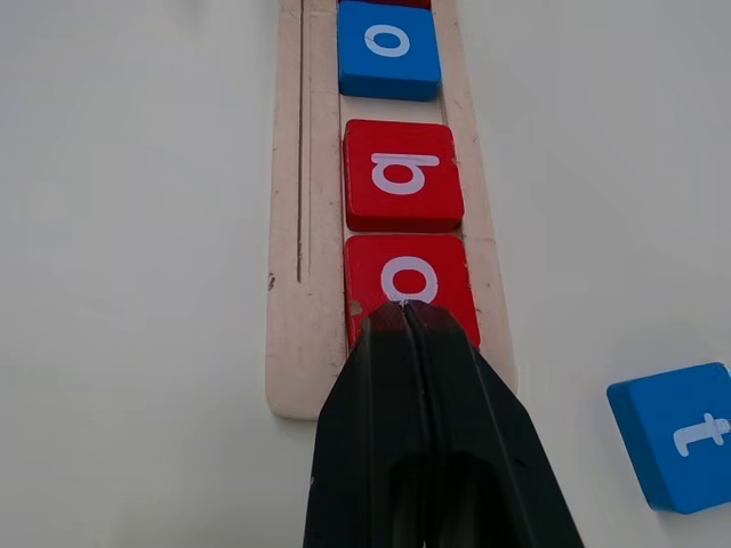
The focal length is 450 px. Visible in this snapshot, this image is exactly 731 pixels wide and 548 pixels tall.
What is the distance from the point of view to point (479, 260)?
11.7cm

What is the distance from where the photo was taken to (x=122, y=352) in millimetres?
102

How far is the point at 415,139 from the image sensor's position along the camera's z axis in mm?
119

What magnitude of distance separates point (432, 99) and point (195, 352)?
96mm

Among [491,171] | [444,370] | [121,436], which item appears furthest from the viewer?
[491,171]

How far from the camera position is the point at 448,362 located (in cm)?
7.0

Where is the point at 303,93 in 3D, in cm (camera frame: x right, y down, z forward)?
(-1.6, -5.1, 12.7)

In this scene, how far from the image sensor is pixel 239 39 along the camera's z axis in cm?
13.7

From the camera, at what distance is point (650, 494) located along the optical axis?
10.4 centimetres

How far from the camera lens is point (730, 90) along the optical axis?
162 mm

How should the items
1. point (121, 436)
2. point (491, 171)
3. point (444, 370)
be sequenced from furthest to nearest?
1. point (491, 171)
2. point (121, 436)
3. point (444, 370)

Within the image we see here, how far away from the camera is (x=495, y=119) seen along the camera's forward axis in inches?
5.54

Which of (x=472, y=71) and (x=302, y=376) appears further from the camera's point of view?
(x=472, y=71)

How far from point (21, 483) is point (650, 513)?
0.140m

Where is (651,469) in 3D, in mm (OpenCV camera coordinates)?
(68, 45, 103)

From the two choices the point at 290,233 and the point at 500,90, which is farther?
the point at 500,90

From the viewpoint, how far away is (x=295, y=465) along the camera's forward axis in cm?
9.9

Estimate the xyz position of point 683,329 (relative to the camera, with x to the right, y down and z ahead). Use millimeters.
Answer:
(91, 16, 125)

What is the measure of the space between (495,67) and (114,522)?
0.163 metres

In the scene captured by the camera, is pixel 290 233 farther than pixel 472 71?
No

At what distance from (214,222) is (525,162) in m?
0.093

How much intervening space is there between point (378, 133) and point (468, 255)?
1.56 inches
